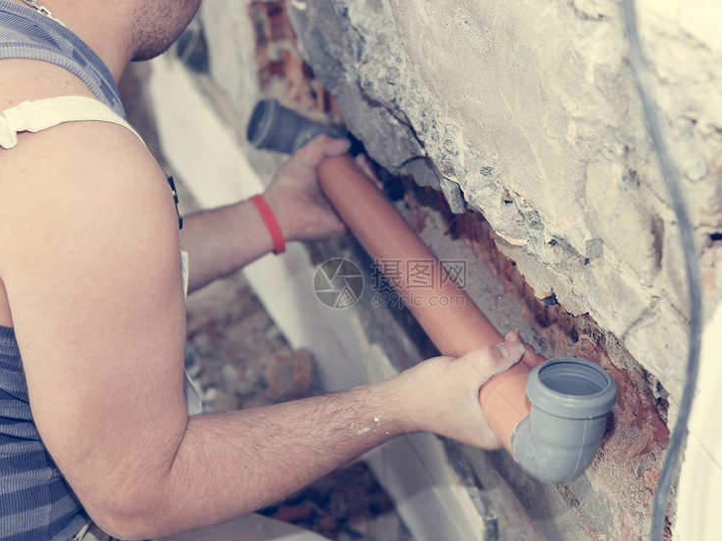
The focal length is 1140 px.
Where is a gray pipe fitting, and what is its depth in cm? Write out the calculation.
Pixel: (563, 418)
Opposite edges: (539, 478), (585, 359)
Size in pixels = √((585 − 539)² + (478 − 359)²) = 128 px
Physical size ≈ 9.1 cm
Depth = focal length × physical size ÷ size in pixels = 1140 × 9.1 ÷ 128 = 81.0 cm
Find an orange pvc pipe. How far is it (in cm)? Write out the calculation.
Pixel: (425, 298)
Opposite edges: (328, 159), (522, 417)
Size in pixels = √((522 − 328)² + (417 − 159)²) = 323 px
Physical size ≈ 28.4 cm
Depth = focal length × physical size ÷ size in pixels = 1140 × 28.4 ÷ 323 = 100.2 cm
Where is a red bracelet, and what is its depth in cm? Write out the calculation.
Pixel: (270, 223)
Opposite edges: (257, 196), (283, 251)
Size in pixels = √((283 − 257)² + (251 − 196)²) = 61 px
Physical size ≈ 6.6 cm
Depth = focal length × physical size ÷ size in pixels = 1140 × 6.6 ÷ 61 = 123.3 cm
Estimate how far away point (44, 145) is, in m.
0.813
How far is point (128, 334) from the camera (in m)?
0.837
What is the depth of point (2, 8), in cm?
88.3
